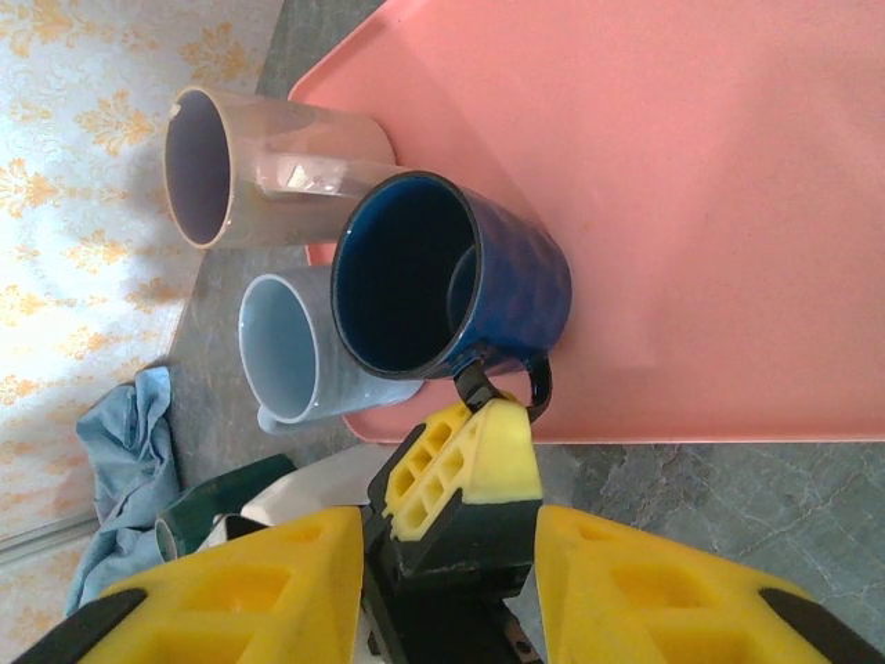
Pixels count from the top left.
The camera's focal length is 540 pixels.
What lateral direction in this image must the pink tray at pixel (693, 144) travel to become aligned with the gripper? left
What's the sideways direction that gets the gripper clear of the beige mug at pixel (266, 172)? right
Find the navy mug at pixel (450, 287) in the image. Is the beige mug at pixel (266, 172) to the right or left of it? left
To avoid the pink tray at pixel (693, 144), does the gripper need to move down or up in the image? down
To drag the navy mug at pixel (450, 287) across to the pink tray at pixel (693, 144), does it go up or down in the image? up
